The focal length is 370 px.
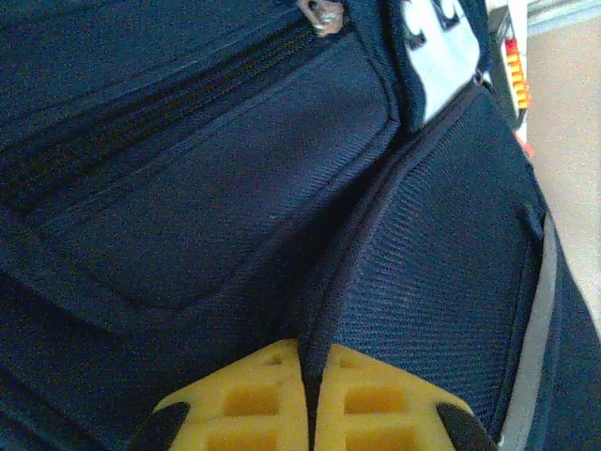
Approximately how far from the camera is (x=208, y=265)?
0.300ft

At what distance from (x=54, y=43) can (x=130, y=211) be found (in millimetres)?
36

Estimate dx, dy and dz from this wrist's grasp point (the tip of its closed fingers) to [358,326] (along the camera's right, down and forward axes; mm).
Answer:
(15, -6, 11)

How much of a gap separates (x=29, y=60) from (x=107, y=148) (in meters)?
0.02

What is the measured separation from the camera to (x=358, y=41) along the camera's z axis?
0.14 metres

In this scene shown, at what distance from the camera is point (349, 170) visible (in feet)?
0.41

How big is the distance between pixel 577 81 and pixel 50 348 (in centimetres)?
74.9

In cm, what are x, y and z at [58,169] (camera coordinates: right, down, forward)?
(-4.8, -1.2, 7.4)

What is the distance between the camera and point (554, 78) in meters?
0.60

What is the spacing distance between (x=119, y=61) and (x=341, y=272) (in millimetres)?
73

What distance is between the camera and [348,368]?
7.7 centimetres

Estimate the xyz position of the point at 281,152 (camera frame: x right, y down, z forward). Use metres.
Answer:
(-0.005, -0.022, 0.108)

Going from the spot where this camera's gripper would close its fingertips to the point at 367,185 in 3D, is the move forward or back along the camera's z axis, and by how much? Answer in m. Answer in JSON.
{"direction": "forward", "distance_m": 0.038}

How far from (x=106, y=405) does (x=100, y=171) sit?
0.05 meters

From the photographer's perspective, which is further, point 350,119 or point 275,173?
point 350,119

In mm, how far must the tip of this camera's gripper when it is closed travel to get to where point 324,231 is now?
41

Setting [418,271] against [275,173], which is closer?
[275,173]

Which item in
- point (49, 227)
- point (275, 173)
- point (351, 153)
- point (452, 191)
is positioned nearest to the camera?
point (49, 227)

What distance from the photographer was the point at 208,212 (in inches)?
3.65

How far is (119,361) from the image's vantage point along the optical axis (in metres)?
0.08

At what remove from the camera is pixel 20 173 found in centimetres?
7.0

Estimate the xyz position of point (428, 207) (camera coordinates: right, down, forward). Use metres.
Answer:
(0.049, -0.008, 0.139)

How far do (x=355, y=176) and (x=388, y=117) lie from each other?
3.4 centimetres

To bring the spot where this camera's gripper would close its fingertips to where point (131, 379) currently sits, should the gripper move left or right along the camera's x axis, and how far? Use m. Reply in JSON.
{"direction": "left", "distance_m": 0.037}

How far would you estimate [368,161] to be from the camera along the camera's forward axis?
5.17 inches

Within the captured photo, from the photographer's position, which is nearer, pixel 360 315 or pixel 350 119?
pixel 360 315

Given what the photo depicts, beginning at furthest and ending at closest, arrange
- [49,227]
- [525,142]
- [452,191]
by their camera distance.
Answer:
[525,142]
[452,191]
[49,227]
